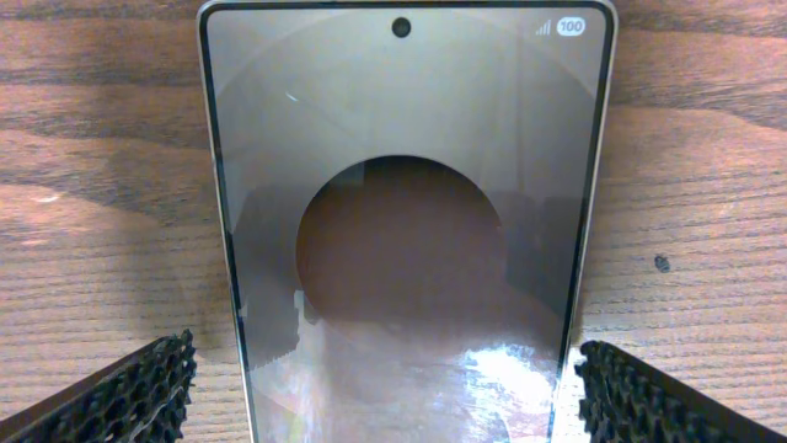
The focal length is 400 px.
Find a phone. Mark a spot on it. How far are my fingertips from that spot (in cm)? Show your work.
Where the fingertips would meet: pixel (392, 363), depth ≈ 9.5 cm
Phone: pixel (406, 115), depth ≈ 7.8 cm
Ahead = object depth − fingertip depth = 7.8 − 9.5 = -1.7 cm
Right of the fingertips ≈ 0.3 cm
Down from the fingertips ≈ -5.5 cm
Distance = √(ahead² + right² + down²) = √((-1.7)² + 0.3² + (-5.5)²) = 5.8 cm
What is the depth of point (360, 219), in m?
0.086
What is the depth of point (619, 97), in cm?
8.5
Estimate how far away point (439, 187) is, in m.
0.083
